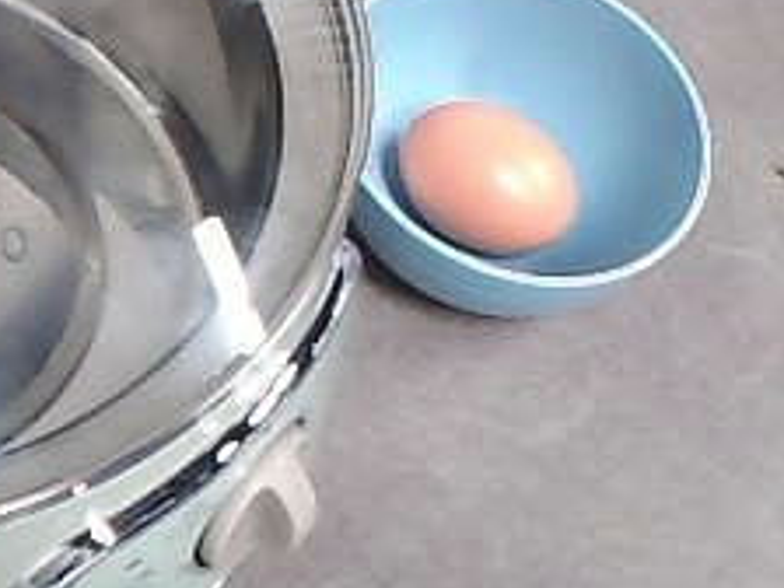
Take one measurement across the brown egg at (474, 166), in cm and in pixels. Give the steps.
Real span ≈ 5.6 cm
Edges: (420, 112), (548, 240)
Apparent span = √((548 − 420)² + (240 − 112)²) = 181 px
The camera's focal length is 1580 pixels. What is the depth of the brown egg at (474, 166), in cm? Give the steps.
Distance = focal length × real span ÷ apparent span = 1580 × 5.6 ÷ 181 = 48.9 cm
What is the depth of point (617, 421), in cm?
49.5
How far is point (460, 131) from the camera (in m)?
0.48
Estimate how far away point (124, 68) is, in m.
0.43
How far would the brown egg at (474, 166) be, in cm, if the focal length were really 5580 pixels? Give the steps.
Distance = focal length × real span ÷ apparent span = 5580 × 5.6 ÷ 181 = 172.6 cm
